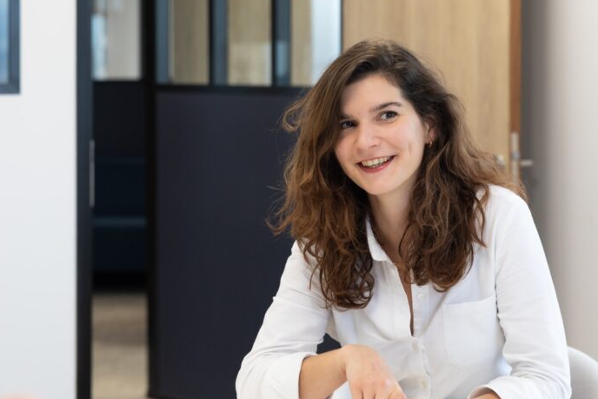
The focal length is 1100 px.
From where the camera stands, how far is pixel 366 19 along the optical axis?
394 centimetres

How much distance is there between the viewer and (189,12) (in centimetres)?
465

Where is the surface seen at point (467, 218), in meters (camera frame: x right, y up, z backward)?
(0.31, -0.04, -2.02)

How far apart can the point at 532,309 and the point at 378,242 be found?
1.08 ft

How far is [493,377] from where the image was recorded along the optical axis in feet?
6.62

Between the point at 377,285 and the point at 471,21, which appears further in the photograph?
the point at 471,21

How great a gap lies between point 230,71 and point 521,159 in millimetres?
1216

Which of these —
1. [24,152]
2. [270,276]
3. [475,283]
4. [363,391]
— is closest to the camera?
[363,391]

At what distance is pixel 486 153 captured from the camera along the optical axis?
2226 mm

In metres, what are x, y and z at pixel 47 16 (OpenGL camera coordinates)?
(-0.81, 0.59, -3.59)

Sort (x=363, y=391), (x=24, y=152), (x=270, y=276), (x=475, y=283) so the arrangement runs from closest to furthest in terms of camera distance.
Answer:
(x=363, y=391) < (x=475, y=283) < (x=24, y=152) < (x=270, y=276)

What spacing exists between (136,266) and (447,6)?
12.6 feet

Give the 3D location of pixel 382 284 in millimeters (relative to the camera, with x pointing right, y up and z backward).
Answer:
(156, -160, -2049)

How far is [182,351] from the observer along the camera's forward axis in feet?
14.9

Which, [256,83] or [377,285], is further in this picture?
[256,83]

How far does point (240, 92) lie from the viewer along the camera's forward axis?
428cm

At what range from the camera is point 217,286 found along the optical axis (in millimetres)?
4389

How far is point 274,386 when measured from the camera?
5.93 ft

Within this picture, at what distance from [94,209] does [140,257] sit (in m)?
0.44

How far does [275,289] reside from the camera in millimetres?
4197

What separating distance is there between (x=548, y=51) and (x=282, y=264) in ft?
4.21

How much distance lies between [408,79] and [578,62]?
1.83 meters

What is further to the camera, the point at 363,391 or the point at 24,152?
the point at 24,152
